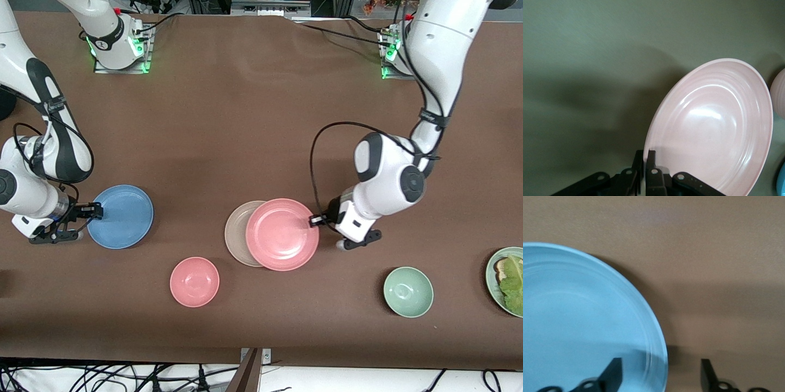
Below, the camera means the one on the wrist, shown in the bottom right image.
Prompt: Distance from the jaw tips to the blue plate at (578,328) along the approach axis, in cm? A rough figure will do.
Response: 1

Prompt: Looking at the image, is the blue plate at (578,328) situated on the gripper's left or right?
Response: left

